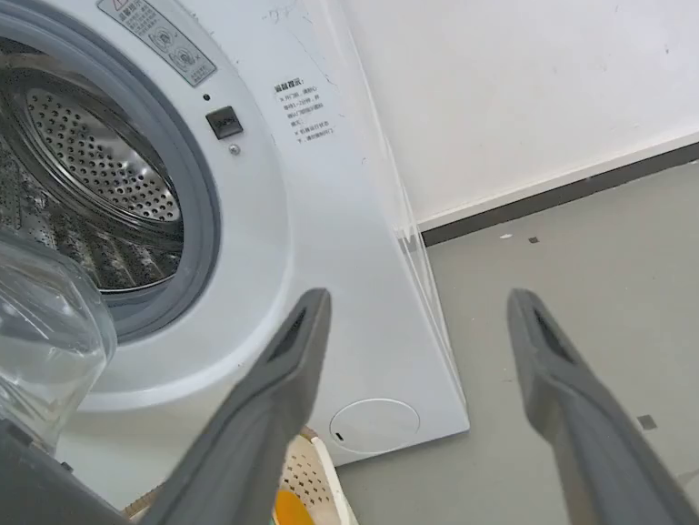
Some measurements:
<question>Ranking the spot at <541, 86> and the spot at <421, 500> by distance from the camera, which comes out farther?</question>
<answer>Looking at the spot at <541, 86> and the spot at <421, 500>, the one further back is the spot at <541, 86>.</answer>
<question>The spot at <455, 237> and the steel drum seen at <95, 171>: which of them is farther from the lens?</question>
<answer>Comparing the spot at <455, 237> with the steel drum seen at <95, 171>, the object at greater depth is the spot at <455, 237>.</answer>
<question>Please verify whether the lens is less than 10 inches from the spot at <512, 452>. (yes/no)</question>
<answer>No.</answer>
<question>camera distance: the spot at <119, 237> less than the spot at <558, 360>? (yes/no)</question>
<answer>No.</answer>
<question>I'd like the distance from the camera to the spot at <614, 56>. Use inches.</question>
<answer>Looking through the camera, the spot at <614, 56> is about 30.7 inches away.</answer>
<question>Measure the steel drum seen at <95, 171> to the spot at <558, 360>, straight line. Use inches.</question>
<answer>The straight-line distance between the steel drum seen at <95, 171> and the spot at <558, 360> is 34.3 inches.</answer>
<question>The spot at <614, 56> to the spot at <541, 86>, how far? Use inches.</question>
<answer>The distance separating the spot at <614, 56> and the spot at <541, 86> is roughly 5.7 inches.</answer>
